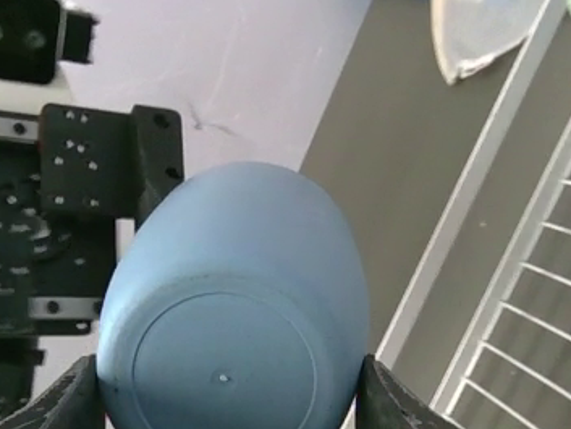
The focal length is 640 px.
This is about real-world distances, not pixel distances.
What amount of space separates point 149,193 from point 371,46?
1.697 feet

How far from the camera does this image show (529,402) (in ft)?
1.295

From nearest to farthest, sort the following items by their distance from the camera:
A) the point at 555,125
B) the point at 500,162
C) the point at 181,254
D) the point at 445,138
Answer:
the point at 181,254 < the point at 555,125 < the point at 500,162 < the point at 445,138

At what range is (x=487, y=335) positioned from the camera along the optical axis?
0.441 meters

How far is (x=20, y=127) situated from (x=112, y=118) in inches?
1.50

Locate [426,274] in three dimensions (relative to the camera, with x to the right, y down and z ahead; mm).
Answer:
(79, 34, 361)

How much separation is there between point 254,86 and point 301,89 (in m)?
0.063

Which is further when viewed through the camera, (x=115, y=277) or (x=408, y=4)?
(x=408, y=4)

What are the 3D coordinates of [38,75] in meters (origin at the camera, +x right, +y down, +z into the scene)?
(-0.106, -0.059, 0.273)

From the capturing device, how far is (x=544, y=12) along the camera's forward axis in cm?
35.2

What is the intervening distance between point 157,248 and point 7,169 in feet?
0.475

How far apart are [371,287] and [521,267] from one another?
0.161 m

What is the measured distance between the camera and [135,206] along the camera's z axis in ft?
0.859

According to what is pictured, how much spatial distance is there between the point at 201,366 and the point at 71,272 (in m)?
0.149

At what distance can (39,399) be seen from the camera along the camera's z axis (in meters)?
0.106

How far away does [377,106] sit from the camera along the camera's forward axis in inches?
26.12

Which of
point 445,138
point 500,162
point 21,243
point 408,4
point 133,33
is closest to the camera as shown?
point 21,243

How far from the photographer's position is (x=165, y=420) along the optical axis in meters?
0.126

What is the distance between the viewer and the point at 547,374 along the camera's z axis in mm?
393

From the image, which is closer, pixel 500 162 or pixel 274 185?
pixel 274 185

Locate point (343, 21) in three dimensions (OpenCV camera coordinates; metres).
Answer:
(0.072, -0.238, 0.828)

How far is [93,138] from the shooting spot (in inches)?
10.41

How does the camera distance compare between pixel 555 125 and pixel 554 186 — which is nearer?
pixel 554 186
